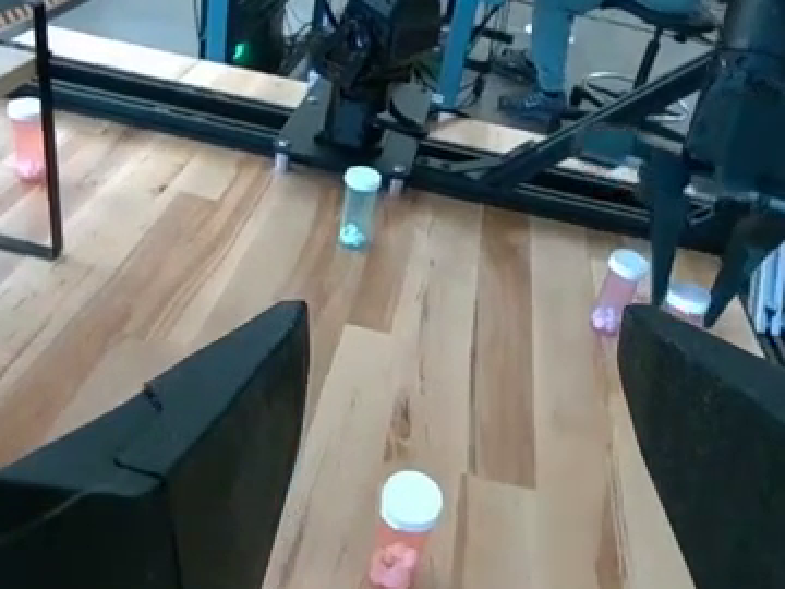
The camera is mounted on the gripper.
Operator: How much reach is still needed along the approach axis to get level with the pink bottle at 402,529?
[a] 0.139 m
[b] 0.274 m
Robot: [a]
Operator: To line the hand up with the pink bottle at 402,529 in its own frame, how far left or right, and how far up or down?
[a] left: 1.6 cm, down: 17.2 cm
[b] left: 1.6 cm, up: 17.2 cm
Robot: [a]
